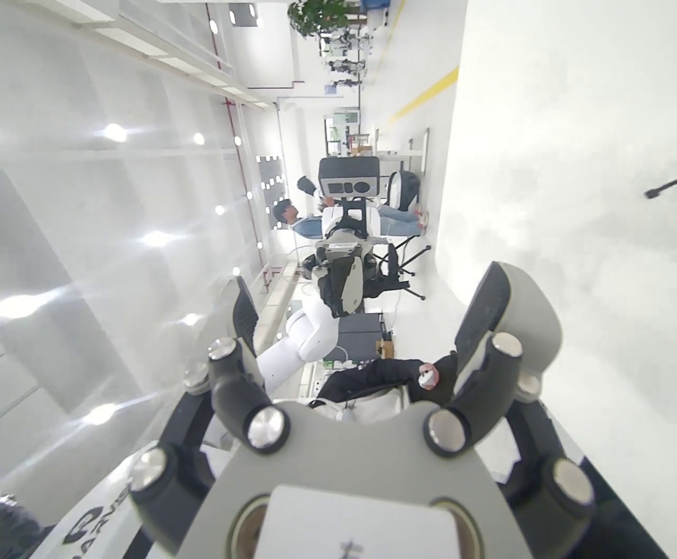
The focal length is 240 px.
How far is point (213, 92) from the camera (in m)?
5.11
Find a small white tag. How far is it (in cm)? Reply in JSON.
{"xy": [307, 523], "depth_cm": 4.5}
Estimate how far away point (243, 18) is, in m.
5.42
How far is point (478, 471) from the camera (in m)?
0.05
